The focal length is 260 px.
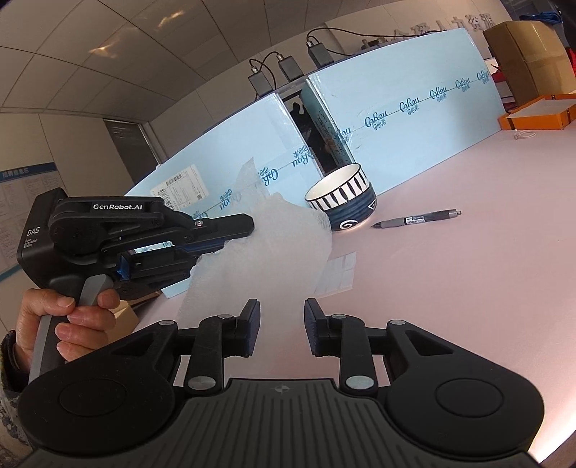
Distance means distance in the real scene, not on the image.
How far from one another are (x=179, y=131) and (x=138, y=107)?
90.8 centimetres

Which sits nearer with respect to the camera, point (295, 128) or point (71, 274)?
point (71, 274)

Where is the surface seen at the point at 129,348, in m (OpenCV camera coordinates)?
(-0.047, 0.034, 0.070)

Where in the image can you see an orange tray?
(536, 115)

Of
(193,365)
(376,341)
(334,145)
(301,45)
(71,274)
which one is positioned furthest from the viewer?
(301,45)

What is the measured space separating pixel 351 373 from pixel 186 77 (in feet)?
13.625

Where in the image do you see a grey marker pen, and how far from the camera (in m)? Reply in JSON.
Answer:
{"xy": [418, 220], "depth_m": 0.319}

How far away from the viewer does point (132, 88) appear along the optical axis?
8.475 feet

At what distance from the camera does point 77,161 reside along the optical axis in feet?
6.829

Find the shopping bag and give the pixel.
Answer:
(266,252)

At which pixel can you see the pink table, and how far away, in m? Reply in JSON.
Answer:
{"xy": [468, 288], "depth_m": 0.176}

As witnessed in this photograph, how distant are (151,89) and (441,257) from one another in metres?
3.887

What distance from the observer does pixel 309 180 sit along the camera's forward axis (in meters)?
0.514

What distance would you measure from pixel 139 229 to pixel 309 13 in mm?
4242

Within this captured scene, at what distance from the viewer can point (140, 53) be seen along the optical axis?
2.005 meters

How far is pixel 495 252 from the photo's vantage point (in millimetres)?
186

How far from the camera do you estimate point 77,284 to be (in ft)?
0.500

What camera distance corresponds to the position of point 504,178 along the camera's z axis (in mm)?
275

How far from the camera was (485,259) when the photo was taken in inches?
7.45

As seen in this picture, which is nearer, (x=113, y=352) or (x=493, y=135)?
(x=113, y=352)

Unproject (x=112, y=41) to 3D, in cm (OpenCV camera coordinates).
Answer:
(-147.8, -177.1, 153.5)
